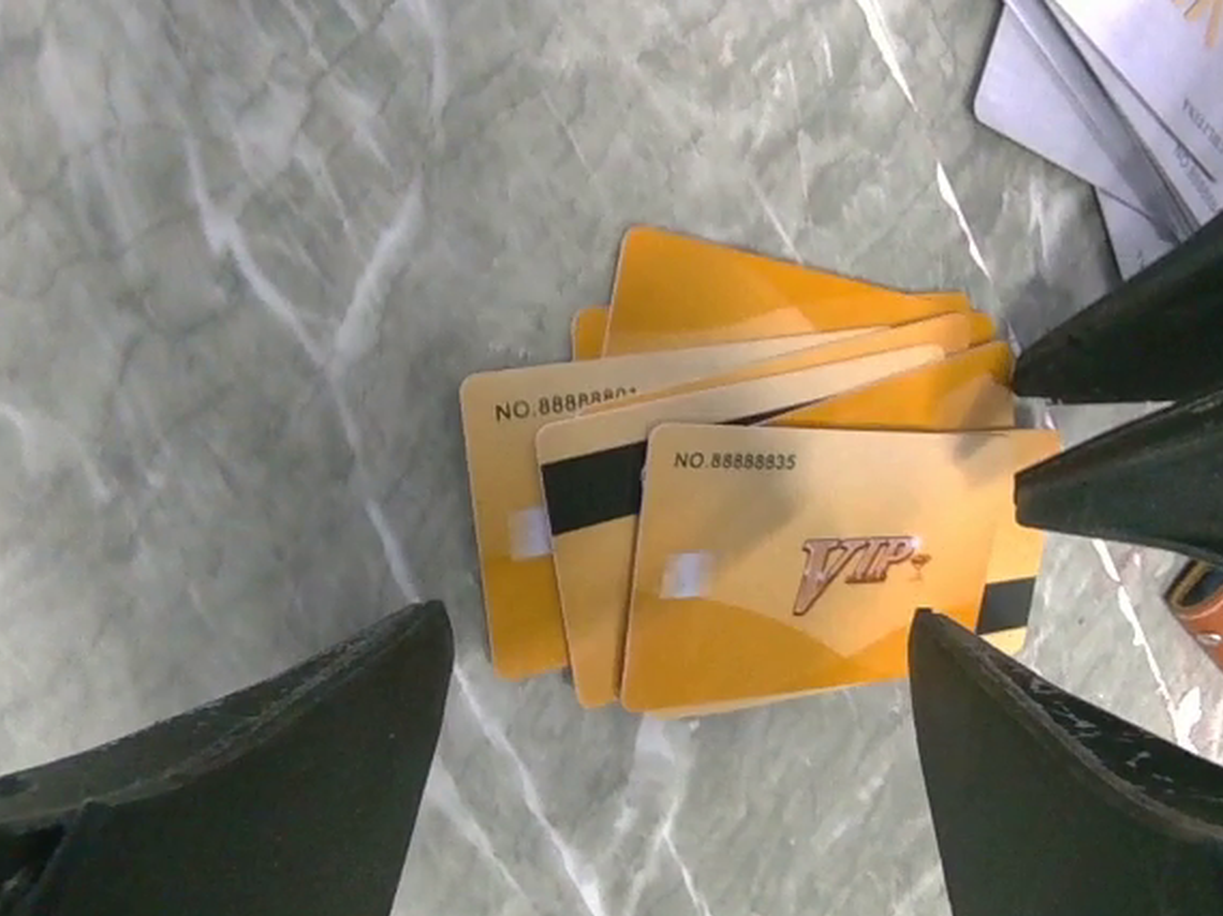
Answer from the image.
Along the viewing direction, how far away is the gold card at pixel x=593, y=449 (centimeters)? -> Estimated at 15.6 cm.
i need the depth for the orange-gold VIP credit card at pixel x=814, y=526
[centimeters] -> 17.7 cm from the camera.
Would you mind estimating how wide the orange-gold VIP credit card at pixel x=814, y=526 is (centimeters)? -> Around 5.4 cm across.
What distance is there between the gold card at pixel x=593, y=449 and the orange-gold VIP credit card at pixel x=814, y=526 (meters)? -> 0.046 m or so.
